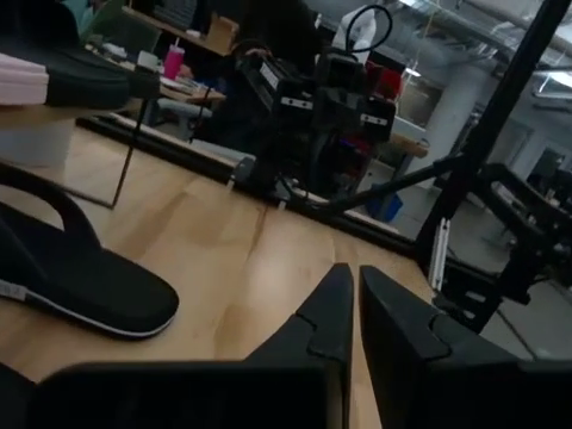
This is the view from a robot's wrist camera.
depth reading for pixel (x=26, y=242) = 14.4 in.
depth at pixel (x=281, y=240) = 24.7 in.
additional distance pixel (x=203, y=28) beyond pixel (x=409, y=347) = 169.4 in.
